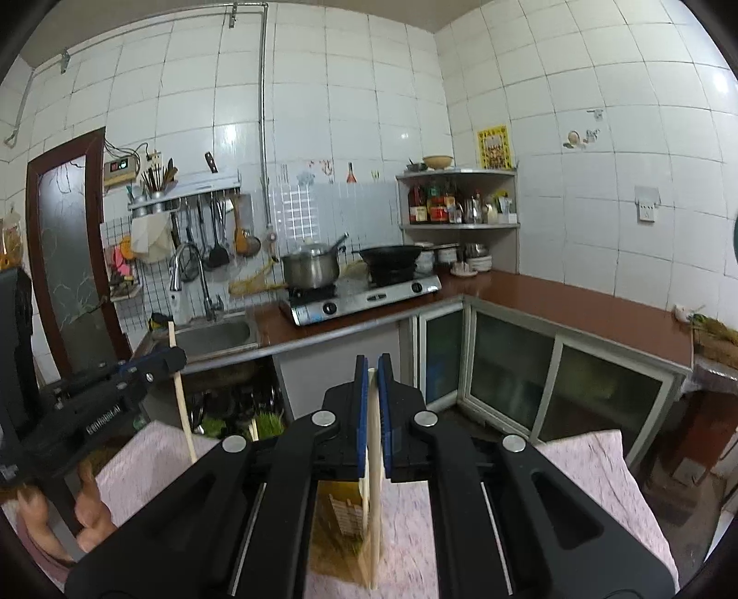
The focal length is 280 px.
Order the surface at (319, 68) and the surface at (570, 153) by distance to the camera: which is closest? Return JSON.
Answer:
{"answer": "surface at (570, 153)"}
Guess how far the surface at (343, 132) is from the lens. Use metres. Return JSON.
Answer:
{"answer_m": 1.48}
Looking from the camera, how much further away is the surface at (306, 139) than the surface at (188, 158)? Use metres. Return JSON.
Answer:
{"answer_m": 0.27}
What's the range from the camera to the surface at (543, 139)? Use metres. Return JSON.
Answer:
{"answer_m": 1.22}
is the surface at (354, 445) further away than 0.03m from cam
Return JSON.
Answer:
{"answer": true}
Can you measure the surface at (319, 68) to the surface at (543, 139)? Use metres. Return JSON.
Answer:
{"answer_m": 1.38}
